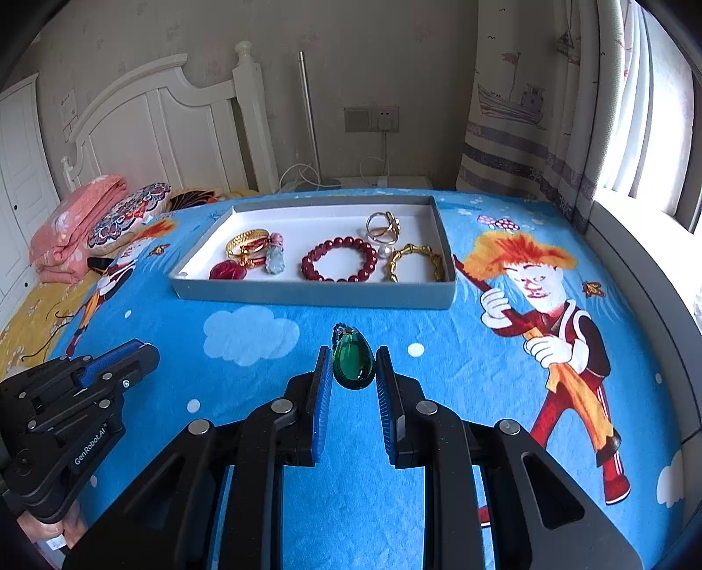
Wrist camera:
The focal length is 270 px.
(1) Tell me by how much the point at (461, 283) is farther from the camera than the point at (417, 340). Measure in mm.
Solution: 44 millimeters
